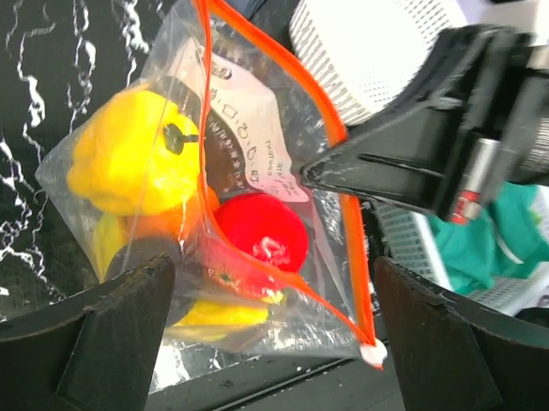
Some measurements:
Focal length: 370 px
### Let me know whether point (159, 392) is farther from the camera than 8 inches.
yes

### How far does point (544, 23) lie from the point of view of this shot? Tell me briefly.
That's 7.3 inches.

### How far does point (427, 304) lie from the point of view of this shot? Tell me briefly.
About 3.8 inches from the camera.

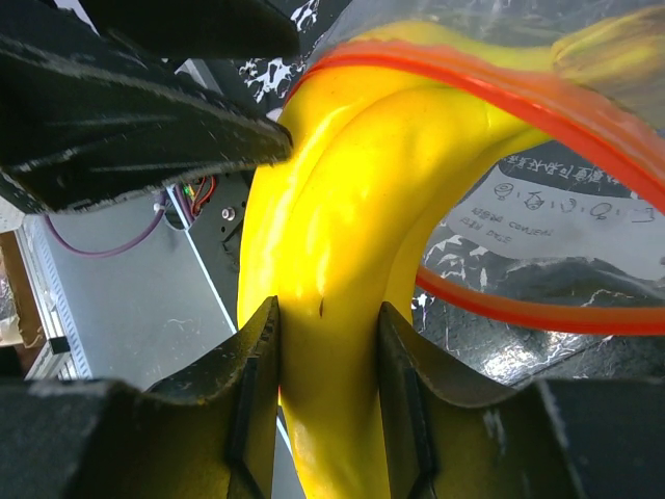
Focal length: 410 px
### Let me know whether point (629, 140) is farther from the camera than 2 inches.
yes

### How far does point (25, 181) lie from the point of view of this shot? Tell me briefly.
That's 4.7 inches.

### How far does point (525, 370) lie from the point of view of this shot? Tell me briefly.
About 10.5 inches from the camera.

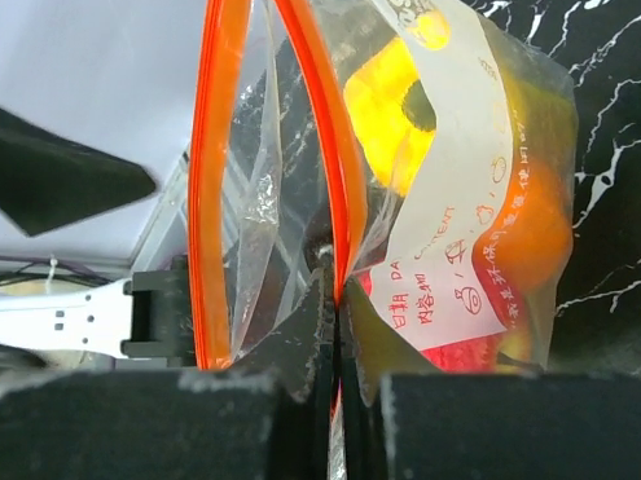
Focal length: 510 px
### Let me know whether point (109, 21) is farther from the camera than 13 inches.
yes

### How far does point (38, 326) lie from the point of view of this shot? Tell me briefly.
That's 16.5 inches.

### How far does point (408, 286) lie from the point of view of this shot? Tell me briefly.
About 6.2 inches from the camera.

